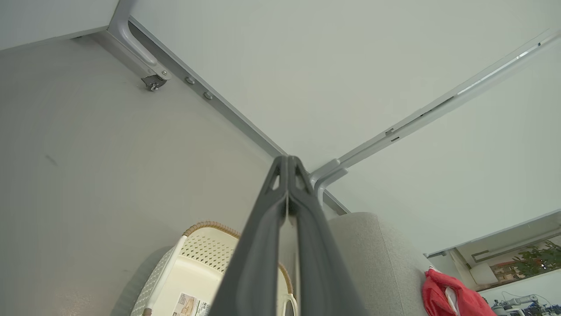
Seen from the camera, pixel [281, 14] lies at a depth of 654 mm.
How much farther pixel [509, 222] is than pixel [165, 142] from the camera: 512 mm.
Taking depth into account, pixel [281, 14] and pixel [165, 142] are 526 mm apart.
In this image, the depth of pixel [138, 249] is roughly 451 mm.
The distance from the camera to pixel [66, 154] is 439 mm.
